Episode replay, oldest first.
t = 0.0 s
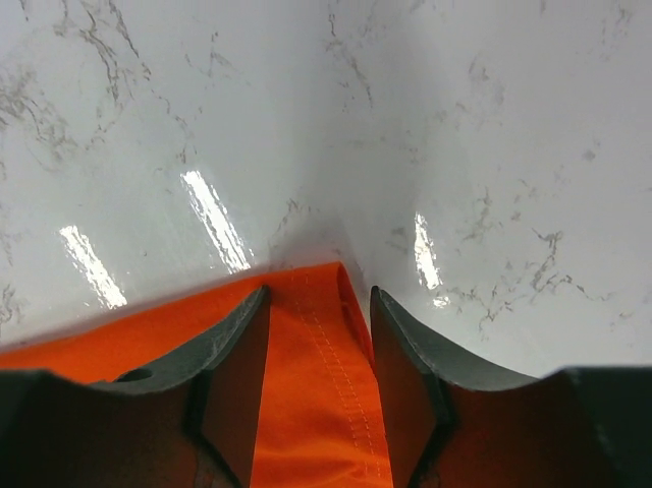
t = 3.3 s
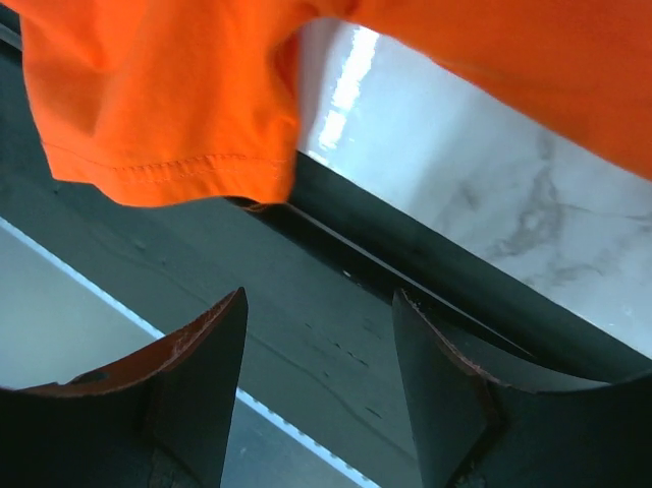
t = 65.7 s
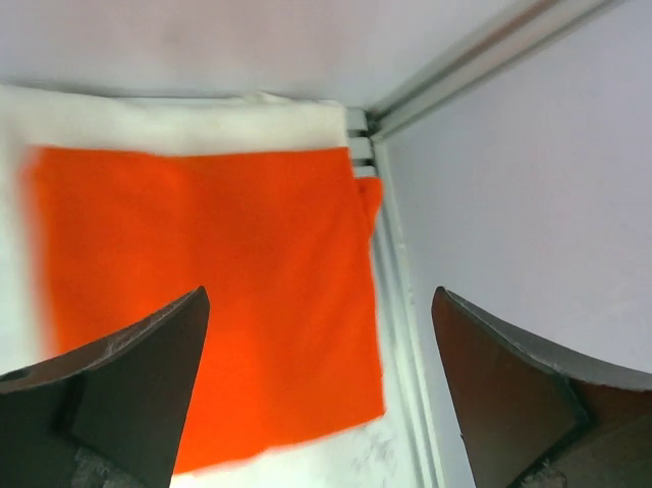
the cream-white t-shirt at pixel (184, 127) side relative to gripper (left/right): left
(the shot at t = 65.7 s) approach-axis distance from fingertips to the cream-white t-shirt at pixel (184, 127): 17.9 centimeters
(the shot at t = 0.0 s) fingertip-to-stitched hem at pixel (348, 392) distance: 4.9 centimeters
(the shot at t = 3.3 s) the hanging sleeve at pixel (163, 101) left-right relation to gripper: left
